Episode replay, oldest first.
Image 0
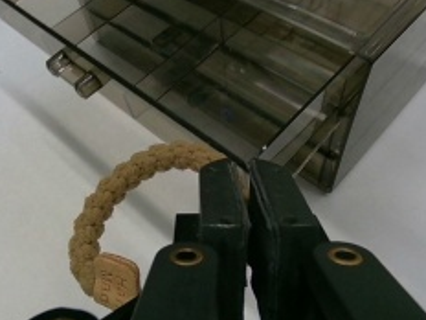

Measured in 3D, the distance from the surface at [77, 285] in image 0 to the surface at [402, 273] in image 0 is 176 mm.
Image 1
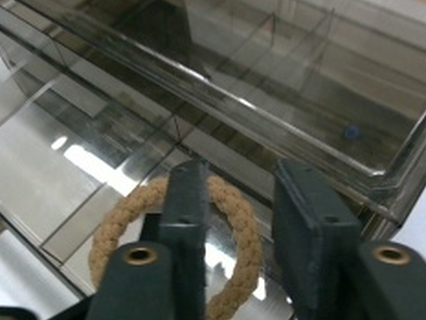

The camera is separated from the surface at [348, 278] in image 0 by 65 mm.
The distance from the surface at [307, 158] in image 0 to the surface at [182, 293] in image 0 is 122 mm.
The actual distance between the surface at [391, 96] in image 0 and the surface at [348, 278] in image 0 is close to 177 mm.
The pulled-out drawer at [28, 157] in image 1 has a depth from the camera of 247 mm.
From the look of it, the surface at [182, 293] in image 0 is 61 mm from the camera.
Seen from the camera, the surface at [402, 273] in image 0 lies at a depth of 208 mm.
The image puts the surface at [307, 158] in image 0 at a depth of 172 mm.
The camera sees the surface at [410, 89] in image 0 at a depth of 250 mm.
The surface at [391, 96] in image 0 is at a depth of 216 mm.
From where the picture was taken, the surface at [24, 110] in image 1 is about 268 mm away.
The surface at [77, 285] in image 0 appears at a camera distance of 220 mm.
